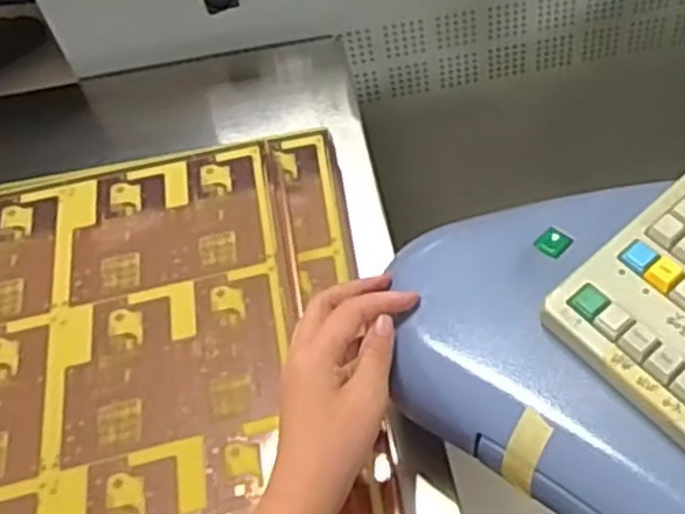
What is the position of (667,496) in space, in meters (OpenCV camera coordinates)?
(0.174, 0.129, 0.418)

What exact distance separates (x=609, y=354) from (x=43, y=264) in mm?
420

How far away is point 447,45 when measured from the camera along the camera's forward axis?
35.67 inches

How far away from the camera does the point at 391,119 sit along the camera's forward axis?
106.6cm

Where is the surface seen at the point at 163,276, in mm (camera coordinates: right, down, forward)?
(-124, 13, 621)

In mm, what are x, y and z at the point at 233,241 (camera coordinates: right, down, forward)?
(-78, -13, 633)

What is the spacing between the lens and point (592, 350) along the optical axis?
0.450 metres

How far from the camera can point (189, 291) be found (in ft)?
2.002

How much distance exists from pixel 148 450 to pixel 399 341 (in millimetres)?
170

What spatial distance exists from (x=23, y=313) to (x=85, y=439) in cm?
11.5

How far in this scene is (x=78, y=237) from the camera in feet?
2.143

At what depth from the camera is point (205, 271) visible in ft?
2.037

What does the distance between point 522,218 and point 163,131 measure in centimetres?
49.8

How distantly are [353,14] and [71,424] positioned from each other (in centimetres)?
50.2

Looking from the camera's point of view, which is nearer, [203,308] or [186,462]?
[186,462]

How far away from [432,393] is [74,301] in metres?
0.276

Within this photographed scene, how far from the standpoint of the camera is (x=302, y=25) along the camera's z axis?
85.9 cm

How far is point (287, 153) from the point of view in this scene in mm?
701

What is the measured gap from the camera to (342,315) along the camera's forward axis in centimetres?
49.2
